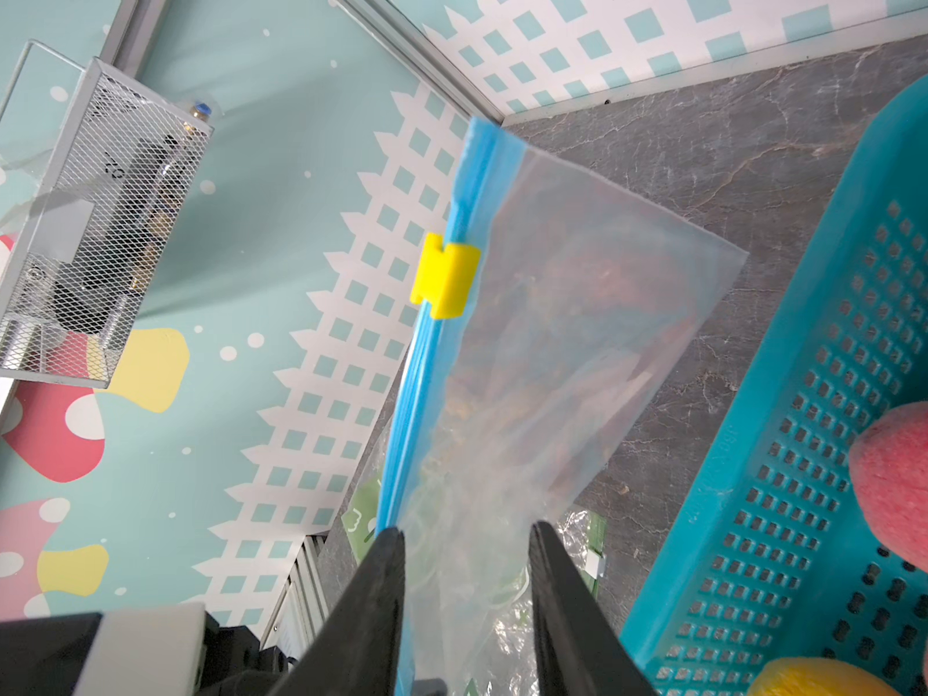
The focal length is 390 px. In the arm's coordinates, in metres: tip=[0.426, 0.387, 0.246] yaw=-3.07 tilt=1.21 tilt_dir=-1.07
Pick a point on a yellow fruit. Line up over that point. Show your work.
Yellow fruit: at (792, 675)
Going straight down, the gripper lands at: (680, 576)
Gap right in the image ≈ 0.018 m
Gap up in the image ≈ -0.033 m
Image right, in the arm's axes = (cos(yaw), sin(yaw)) = (cos(-3.07), sin(-3.07)) = (-0.997, -0.072)
Image up, in the arm's axes = (-sin(yaw), cos(yaw)) = (0.072, -0.997)
Move = gap right * image right + gap up * image up = 0.018 * (-0.997, -0.072) + (-0.033) * (0.072, -0.997) = (-0.020, 0.032) m
Target = tip + move = (0.426, 0.387) + (-0.020, 0.032) = (0.406, 0.419) m
Distance to move = sqrt((-0.020)^2 + 0.032^2) = 0.038 m
Lined up to begin with (within 0.02 m)? 0.038 >= 0.02, so no
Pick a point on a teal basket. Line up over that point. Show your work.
Teal basket: at (772, 578)
Going straight down, the gripper lands at: (680, 576)
Gap right in the image ≈ 0.019 m
Gap up in the image ≈ 0.001 m
Image right, in the arm's axes = (cos(yaw), sin(yaw)) = (cos(-3.07), sin(-3.07)) = (-0.997, -0.072)
Image up, in the arm's axes = (-sin(yaw), cos(yaw)) = (0.072, -0.997)
Move = gap right * image right + gap up * image up = 0.019 * (-0.997, -0.072) + 0.001 * (0.072, -0.997) = (-0.019, -0.002) m
Target = tip + move = (0.426, 0.387) + (-0.019, -0.002) = (0.407, 0.385) m
Distance to move = sqrt((-0.019)^2 + (-0.002)^2) = 0.019 m
Lined up to begin with (within 0.02 m)? 0.019 < 0.02, so yes
